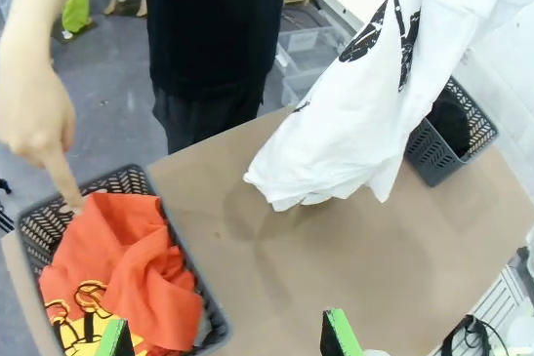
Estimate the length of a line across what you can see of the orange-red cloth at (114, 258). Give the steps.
Physical size ≈ 20.2 cm
Edge pixels: (60, 241), (195, 283)
Apparent size = sqrt((195 - 60)^2 + (283 - 241)^2) = 141 px
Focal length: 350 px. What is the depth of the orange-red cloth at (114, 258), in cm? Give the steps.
Distance = focal length * physical size / apparent size = 350 * 20.2 / 141 = 50.1 cm
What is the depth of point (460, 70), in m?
1.607
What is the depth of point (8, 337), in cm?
127.0
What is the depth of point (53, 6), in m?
0.292
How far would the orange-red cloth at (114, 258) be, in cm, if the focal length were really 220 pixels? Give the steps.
Distance = focal length * physical size / apparent size = 220 * 20.2 / 141 = 31.5 cm
